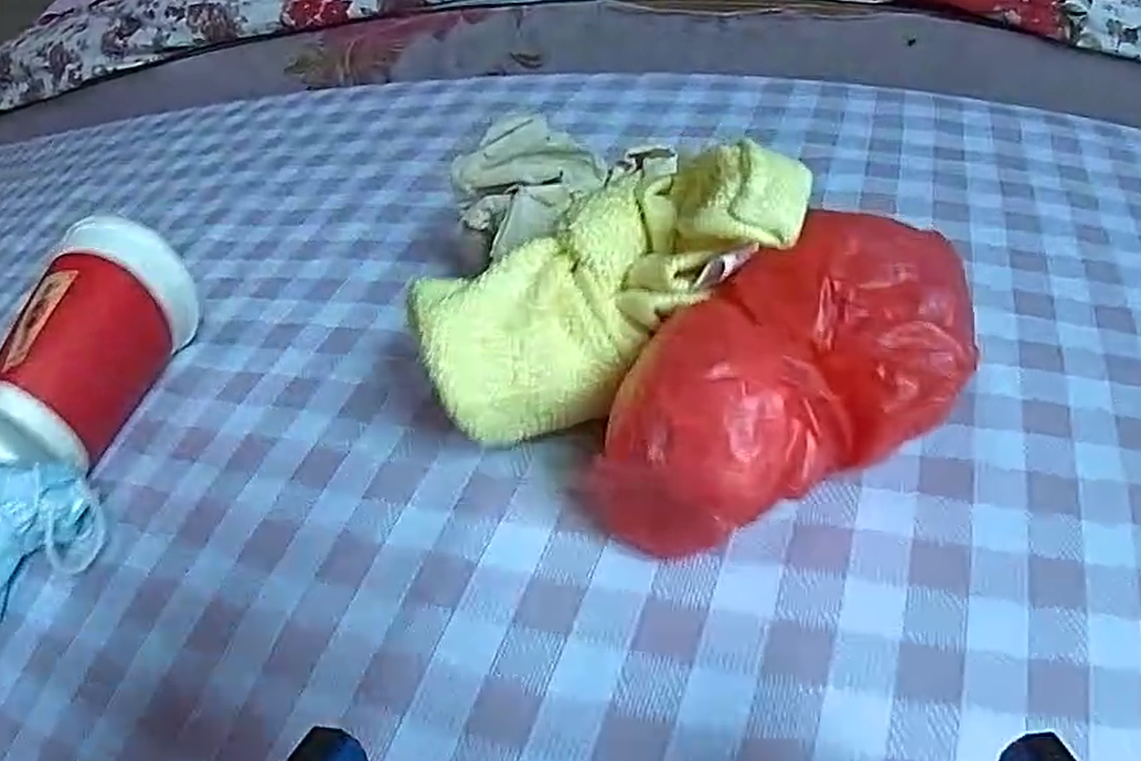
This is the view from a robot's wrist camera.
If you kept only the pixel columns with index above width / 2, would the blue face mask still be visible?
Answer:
no
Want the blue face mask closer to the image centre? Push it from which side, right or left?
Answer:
left
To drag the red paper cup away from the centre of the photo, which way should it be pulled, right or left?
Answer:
left
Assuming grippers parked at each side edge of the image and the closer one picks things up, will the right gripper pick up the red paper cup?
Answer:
no
